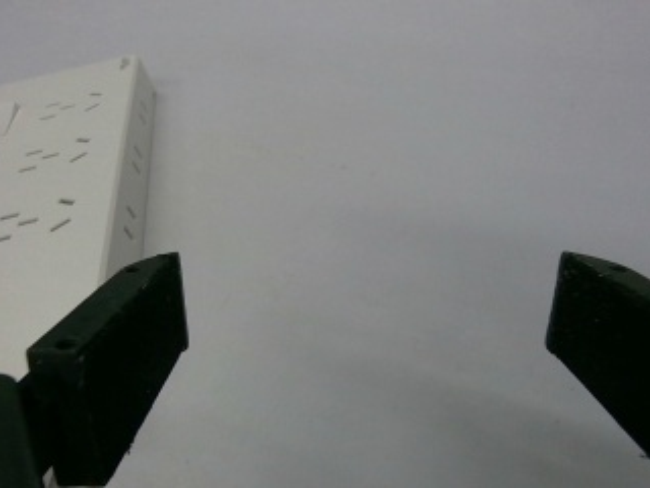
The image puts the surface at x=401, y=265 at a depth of 16 centimetres.
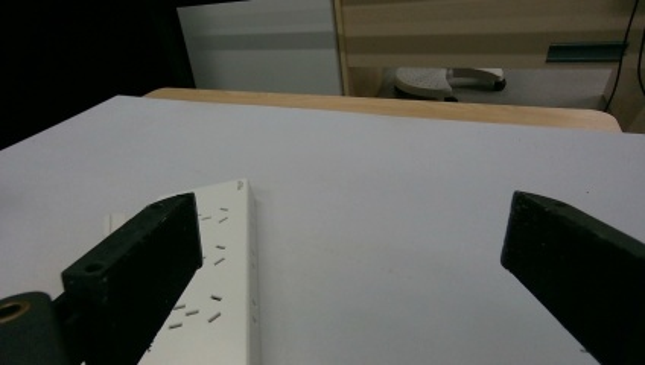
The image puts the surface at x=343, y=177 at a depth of 33 centimetres.
